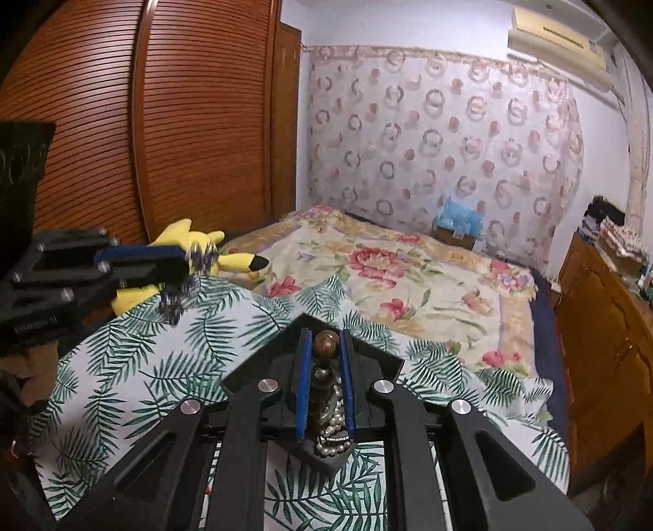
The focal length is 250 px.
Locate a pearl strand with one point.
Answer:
(332, 430)

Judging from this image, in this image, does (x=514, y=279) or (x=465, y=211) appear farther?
(x=465, y=211)

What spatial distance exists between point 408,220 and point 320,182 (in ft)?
2.899

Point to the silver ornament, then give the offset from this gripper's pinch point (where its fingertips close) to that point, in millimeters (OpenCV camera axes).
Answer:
(176, 300), offset (-91, -21, 3)

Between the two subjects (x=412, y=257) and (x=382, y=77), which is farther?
(x=382, y=77)

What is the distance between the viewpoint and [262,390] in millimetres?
75

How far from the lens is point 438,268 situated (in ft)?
3.451

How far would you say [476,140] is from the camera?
1.389 metres

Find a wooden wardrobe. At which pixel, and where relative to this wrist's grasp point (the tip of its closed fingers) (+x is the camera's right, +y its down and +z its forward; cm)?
(184, 143), offset (-57.2, -57.1, 67.0)

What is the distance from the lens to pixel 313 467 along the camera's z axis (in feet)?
0.594

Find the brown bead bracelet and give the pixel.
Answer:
(327, 347)

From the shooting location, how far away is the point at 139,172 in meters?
0.677

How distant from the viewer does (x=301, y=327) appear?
11.23 inches

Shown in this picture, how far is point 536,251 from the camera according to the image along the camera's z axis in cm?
141.8

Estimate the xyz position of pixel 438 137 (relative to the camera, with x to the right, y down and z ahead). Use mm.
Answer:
(845, -1034, 1533)

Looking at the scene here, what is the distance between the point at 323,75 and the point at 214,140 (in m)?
1.470

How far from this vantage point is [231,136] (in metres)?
0.991

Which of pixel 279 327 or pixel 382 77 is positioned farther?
pixel 382 77

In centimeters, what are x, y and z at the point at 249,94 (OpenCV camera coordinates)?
(-36.9, -88.4, 95.9)

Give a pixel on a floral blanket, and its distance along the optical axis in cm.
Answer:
[408,278], 98.9 cm

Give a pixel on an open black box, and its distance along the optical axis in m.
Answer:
[261,362], 0.246 m

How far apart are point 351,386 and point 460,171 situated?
1.978 metres

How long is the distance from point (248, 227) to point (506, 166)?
181.0 cm
